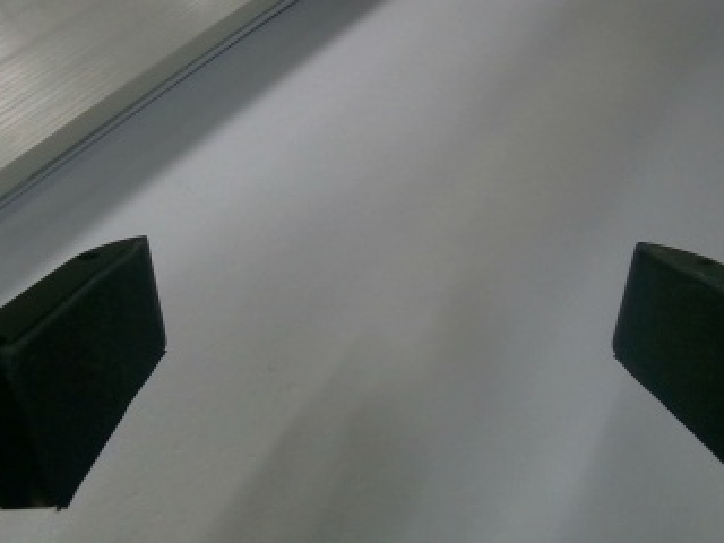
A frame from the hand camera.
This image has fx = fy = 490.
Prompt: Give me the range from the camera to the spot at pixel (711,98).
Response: Around 21.5 cm.

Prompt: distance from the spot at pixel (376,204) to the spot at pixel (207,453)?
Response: Around 10.5 cm.

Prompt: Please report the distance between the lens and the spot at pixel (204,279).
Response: Around 17.3 cm.

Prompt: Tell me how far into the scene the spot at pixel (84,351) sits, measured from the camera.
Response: Around 7.3 cm.

